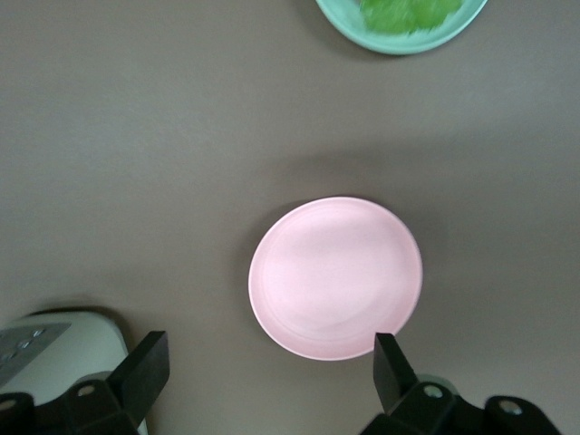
1. Along the gripper's pointing direction, how far is the fingertip plane from the light blue plate at 393,43?
22.2 centimeters.
2. Robot, how far forward along the approach axis is the pink plate at 337,272 from your fingertips?
25.6 centimeters.
3. What two moves in the plane normal to the approach direction would put the TCP in line with the light blue plate at 393,43?
Right by 11.6 centimeters / up by 23.1 centimeters.
4. Are you pointing at the pink plate at 337,272 closely enough that the miss is under 5 centimeters?
No.
